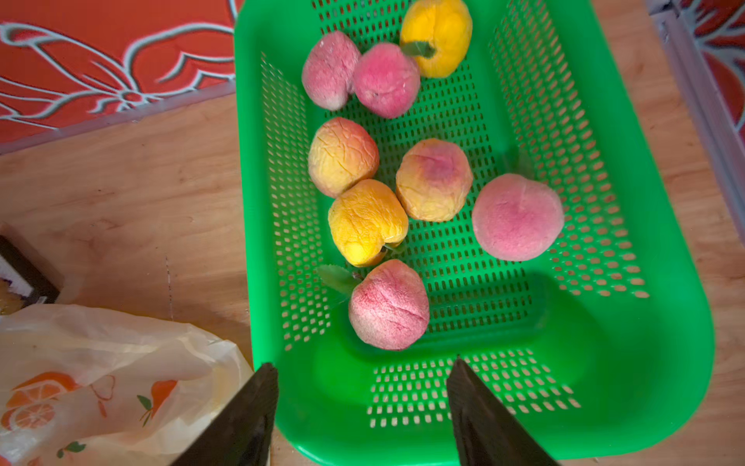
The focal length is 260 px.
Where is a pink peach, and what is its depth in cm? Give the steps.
Location: (390, 304)
Edge pixels: (360, 339), (420, 279)
Apparent size = √((420 - 360)² + (339 - 279)²) = 85 px
Physical size ≈ 6.4 cm
Depth = focal length · physical size / apparent size = 260 · 6.4 / 85 = 19.6 cm
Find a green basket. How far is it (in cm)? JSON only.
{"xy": [665, 322], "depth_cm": 14.8}
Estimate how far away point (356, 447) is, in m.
0.159
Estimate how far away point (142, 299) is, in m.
0.312
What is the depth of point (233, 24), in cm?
30.2
